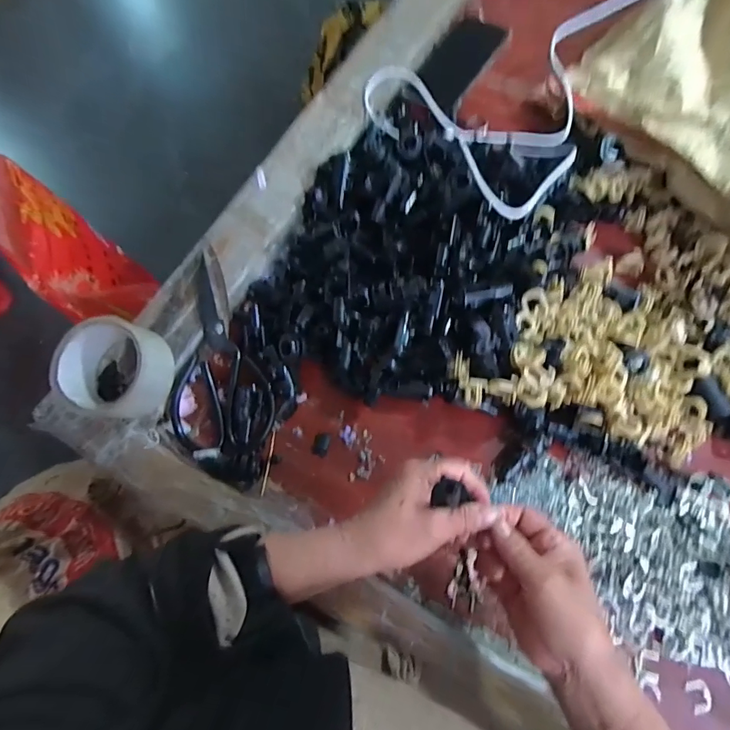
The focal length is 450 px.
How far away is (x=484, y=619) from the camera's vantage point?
15.07 inches

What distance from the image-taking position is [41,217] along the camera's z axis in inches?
24.00

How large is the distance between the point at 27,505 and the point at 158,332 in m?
0.477

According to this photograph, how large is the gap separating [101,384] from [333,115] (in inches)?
15.72

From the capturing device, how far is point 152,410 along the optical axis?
426mm

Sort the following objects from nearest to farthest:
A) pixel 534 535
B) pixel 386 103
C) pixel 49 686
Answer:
pixel 49 686, pixel 534 535, pixel 386 103

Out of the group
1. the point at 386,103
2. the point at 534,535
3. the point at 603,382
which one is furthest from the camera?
the point at 386,103

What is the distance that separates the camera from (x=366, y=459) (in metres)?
0.427

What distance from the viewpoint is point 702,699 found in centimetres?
36.1

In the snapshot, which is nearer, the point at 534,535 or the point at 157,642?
the point at 157,642

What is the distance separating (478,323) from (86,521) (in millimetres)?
690

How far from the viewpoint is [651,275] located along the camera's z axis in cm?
48.6

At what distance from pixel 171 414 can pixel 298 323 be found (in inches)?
5.89

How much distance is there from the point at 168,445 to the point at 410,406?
237mm

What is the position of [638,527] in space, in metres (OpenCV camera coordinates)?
(0.241, 0.143, 0.392)

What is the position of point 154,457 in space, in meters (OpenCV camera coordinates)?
(-0.199, 0.088, 0.421)

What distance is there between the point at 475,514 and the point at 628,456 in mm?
201

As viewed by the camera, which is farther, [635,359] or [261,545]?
[635,359]

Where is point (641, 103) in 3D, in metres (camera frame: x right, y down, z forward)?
(0.294, -0.279, 0.475)

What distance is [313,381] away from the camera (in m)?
0.459

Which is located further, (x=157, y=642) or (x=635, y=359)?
(x=635, y=359)

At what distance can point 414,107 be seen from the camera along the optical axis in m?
0.572

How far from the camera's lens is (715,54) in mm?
468
